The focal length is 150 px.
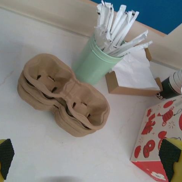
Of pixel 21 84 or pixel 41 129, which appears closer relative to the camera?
pixel 21 84

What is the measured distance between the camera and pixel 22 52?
0.435m

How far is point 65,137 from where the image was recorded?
1.279ft

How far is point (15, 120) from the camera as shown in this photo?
1.157 ft

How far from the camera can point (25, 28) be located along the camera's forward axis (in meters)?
0.478

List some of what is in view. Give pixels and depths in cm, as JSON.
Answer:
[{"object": "brown napkin box", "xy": [133, 74], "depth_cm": 55.5}]

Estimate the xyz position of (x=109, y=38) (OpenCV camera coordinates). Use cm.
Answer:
(3.8, -10.7, 30.4)

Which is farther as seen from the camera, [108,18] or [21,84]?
[108,18]

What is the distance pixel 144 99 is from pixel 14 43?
0.498 metres

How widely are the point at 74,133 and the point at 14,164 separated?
146mm

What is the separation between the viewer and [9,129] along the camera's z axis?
33.8 cm

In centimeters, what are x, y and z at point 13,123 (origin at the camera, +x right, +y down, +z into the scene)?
(-18.6, 7.9, 34.7)

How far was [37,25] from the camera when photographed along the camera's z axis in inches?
19.88

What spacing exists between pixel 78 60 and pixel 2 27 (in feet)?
0.845

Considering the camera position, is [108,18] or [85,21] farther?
[85,21]

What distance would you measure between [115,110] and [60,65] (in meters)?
0.245

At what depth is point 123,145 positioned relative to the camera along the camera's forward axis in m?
0.458

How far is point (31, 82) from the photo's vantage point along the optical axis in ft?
0.947
